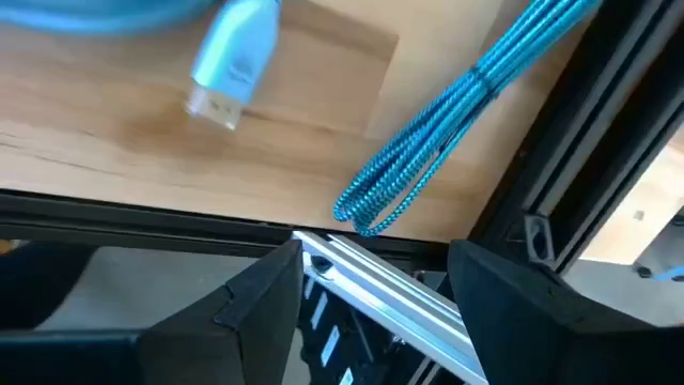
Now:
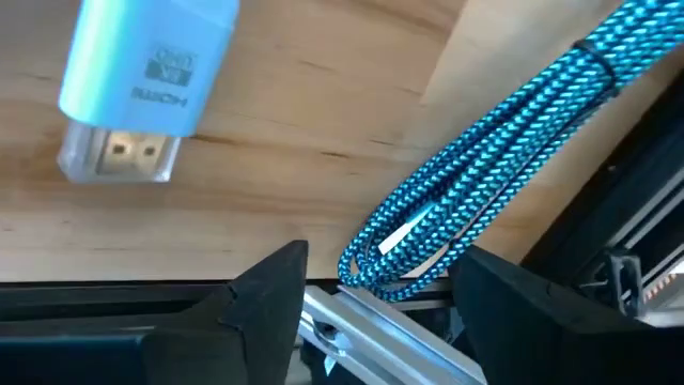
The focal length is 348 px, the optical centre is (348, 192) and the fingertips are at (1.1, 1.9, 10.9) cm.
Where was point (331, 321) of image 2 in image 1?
[326, 255]
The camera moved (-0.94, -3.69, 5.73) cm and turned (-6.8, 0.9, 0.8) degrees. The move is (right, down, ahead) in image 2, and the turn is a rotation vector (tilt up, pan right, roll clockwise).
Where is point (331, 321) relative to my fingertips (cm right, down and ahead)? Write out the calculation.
In image 1: (326, 255)
Lens distortion: small
Corrected for the turn = (326, 255) rotated by (6.8, -0.9, -0.8) degrees = (321, 213)
Shift in y = 213 - 321 = -108 px
Pixels from centre = 213 - 192 = 21 px
Depth = (focal length · move down - pixels from centre · move ahead) / shift = (348 · (-3.69) - 21 · 5.73) / (-108) = (-1284.12 - 120.33) / (-108) = -1404.45 / (-108) = 13.0 cm
Right of the camera = (x - centre x) · depth / focal length = (331 - 348) · 13.0 / 348 = -0.6 cm
Down from the camera = (y - centre y) · depth / focal length = (321 - 192) · 13.0 / 348 = 4.8 cm
From the fingertips = (right, down, depth) - fingertips = (-0.6, 4.8, 13.0) - (1.1, 1.9, 10.9) = (-1.7, 2.9, 2.1) cm
If I closed now, would that point be between the fingertips? no
